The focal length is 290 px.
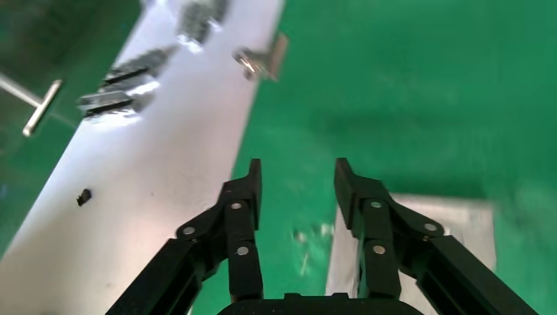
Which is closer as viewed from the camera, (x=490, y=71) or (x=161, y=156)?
(x=490, y=71)

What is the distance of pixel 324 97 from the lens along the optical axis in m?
0.321

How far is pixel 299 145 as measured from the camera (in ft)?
0.995

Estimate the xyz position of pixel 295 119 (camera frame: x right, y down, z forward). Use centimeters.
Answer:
(1.9, -4.6, 31.9)

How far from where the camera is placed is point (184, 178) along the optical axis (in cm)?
42.2

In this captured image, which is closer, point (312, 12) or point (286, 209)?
point (286, 209)

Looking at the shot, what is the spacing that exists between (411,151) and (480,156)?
0.055m

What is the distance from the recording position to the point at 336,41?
13.84 inches

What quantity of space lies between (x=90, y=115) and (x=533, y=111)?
2.236 feet

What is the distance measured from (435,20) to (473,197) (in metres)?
0.210

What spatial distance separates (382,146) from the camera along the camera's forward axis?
275 mm

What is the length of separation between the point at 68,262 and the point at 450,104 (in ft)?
1.768

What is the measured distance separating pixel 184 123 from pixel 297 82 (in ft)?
0.775

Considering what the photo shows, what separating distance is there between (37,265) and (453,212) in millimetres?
565

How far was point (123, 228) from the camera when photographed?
416mm

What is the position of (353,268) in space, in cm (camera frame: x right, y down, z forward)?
(6.1, 8.9, 23.6)

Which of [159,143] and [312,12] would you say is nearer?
[312,12]

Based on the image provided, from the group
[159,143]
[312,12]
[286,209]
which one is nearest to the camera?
[286,209]

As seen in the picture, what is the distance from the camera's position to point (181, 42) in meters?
0.618

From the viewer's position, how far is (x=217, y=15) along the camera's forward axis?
610 mm

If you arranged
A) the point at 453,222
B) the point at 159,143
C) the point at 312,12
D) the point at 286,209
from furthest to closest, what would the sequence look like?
the point at 159,143 > the point at 312,12 > the point at 286,209 > the point at 453,222

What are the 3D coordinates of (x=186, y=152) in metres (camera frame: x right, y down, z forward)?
(-0.147, -0.013, 0.451)

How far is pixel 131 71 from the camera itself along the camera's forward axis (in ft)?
1.901
